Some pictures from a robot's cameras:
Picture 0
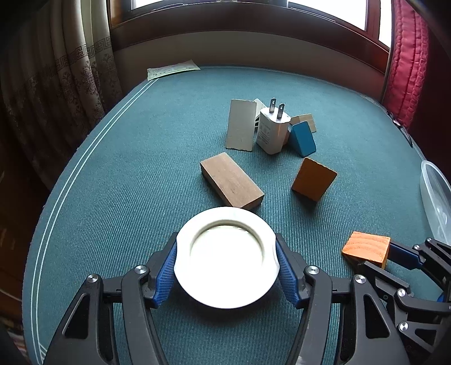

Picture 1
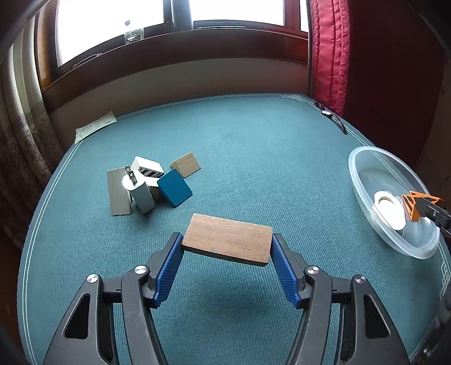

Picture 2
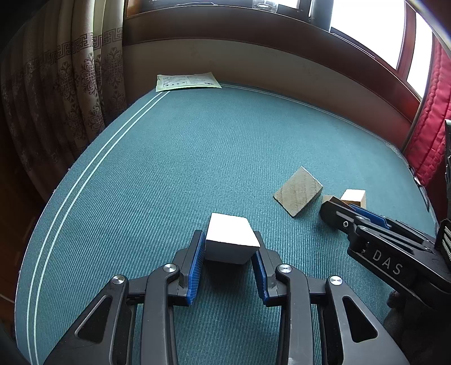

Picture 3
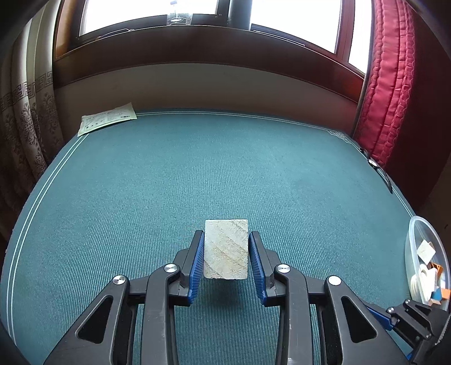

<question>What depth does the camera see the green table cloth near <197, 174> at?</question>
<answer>221 millimetres</answer>
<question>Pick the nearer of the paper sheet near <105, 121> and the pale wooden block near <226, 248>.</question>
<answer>The pale wooden block</answer>
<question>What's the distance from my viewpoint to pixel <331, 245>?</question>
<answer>165 millimetres</answer>
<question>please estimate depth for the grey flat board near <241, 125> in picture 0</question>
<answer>182 millimetres</answer>
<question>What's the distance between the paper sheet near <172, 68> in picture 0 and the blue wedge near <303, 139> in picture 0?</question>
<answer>436 millimetres</answer>
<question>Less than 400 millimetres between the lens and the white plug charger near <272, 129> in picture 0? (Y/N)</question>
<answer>Y</answer>
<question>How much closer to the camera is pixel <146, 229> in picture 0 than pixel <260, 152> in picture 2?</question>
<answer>78 millimetres</answer>
